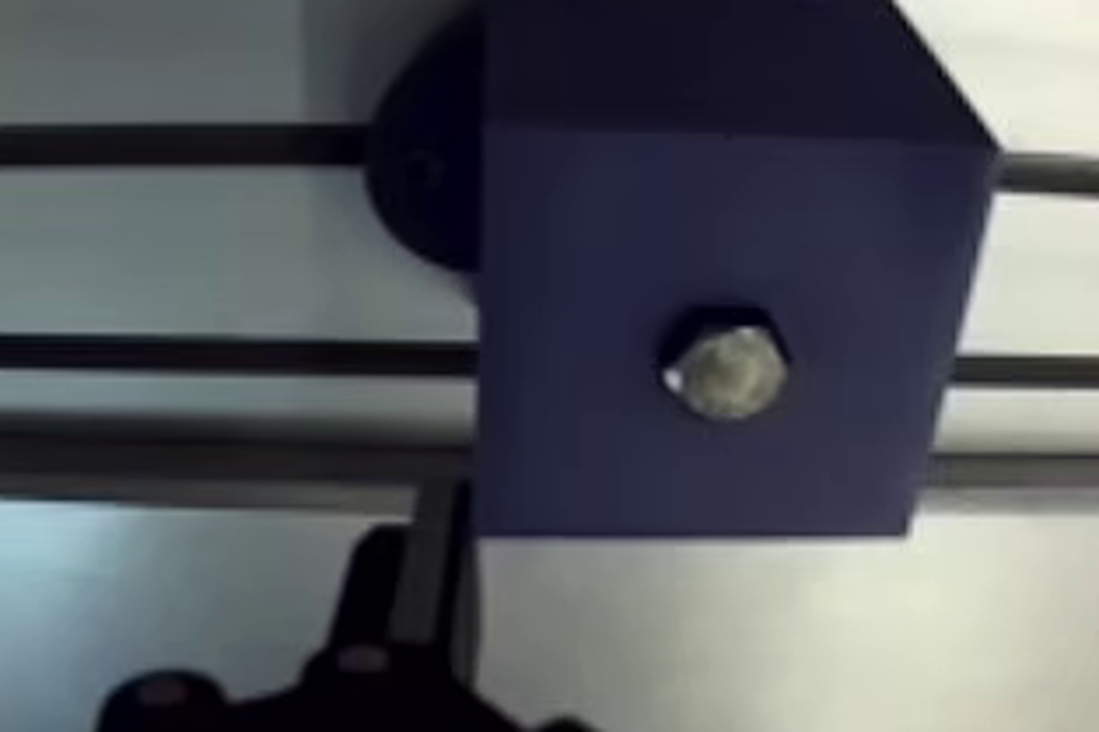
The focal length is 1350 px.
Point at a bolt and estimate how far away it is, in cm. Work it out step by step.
Pixel: (722, 358)
Edge pixels: (663, 366), (785, 366)
Size in the image = 785 - 663 = 122 px
True size ≈ 1.8 cm
Depth = focal length · true size / size in the image = 1350 · 1.8 / 122 = 19.9 cm
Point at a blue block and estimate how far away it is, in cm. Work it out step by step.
Pixel: (736, 148)
Edge pixels: (485, 252), (975, 265)
Size in the image = √((975 - 485)² + (265 - 252)²) = 490 px
True size ≈ 7.3 cm
Depth = focal length · true size / size in the image = 1350 · 7.3 / 490 = 20.1 cm
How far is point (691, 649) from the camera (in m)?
0.327
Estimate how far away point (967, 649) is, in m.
0.334
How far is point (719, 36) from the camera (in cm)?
21.3
